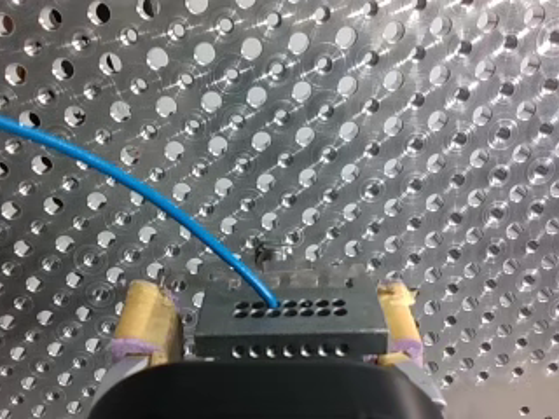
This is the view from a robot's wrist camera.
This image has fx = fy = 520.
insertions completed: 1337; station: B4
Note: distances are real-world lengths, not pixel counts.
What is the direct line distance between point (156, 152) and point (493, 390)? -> 25.2 cm.
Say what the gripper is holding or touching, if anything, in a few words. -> A grey block with rows of holes
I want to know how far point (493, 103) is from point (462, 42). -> 3.4 cm.
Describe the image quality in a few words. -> Slightly grainy and low resolution
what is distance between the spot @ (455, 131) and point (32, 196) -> 21.2 cm.
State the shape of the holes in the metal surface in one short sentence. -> The holes in the metal surface are round.
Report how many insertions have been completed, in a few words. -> 1337 insertions
